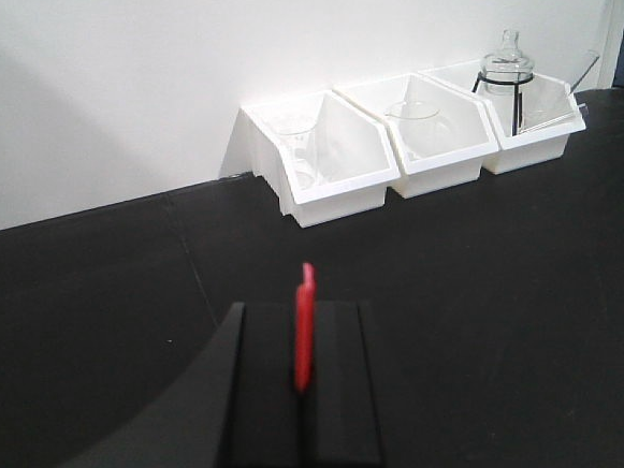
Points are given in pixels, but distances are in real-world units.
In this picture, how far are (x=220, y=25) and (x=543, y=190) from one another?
0.516m

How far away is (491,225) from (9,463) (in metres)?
0.577

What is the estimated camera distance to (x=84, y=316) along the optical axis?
1.942 ft

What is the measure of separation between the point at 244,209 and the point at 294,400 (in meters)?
0.684

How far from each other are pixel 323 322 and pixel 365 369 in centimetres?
1.5

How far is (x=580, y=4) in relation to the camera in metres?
0.977

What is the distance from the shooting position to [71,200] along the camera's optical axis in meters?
0.777

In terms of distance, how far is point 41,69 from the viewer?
67.8 centimetres

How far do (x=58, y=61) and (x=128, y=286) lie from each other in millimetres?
313

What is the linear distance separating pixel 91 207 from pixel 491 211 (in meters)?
0.578

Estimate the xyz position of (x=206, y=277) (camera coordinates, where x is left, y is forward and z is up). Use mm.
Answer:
(126, 637, -52)

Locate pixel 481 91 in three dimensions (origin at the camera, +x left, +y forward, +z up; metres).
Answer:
(-0.265, 0.824, 0.223)

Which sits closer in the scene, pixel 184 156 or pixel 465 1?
pixel 184 156

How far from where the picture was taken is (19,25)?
0.645 m

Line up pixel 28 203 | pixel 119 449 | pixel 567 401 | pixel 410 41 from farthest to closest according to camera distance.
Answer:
pixel 410 41, pixel 28 203, pixel 567 401, pixel 119 449

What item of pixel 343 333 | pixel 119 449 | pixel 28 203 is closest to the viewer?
pixel 119 449

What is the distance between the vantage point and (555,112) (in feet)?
2.701

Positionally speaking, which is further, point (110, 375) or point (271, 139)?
point (271, 139)

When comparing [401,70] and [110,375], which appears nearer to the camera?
[110,375]

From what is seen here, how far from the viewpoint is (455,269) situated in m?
0.622

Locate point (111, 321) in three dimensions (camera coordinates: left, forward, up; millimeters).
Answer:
(218, 581, -95)

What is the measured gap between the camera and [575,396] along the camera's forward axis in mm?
471

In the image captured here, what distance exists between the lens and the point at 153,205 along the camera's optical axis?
0.790m
